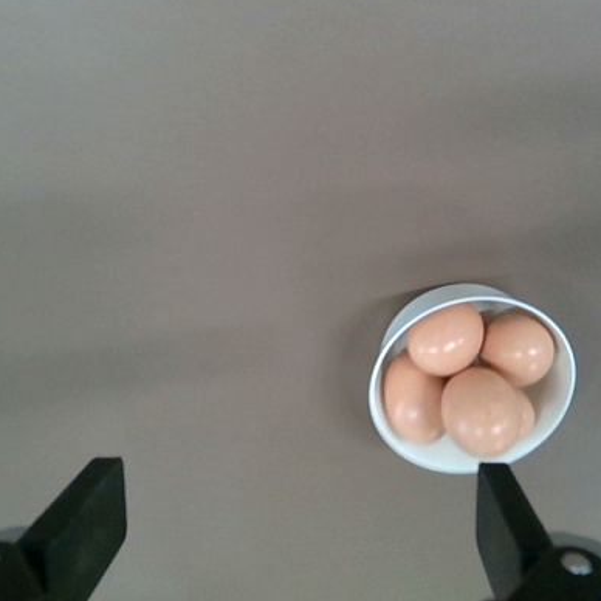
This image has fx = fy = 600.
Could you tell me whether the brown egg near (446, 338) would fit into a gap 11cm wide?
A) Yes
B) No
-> A
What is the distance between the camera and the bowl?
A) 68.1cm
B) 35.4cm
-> B
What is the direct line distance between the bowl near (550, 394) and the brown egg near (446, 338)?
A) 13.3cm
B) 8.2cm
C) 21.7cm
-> B
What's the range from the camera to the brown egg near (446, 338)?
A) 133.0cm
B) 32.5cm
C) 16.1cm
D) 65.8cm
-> B
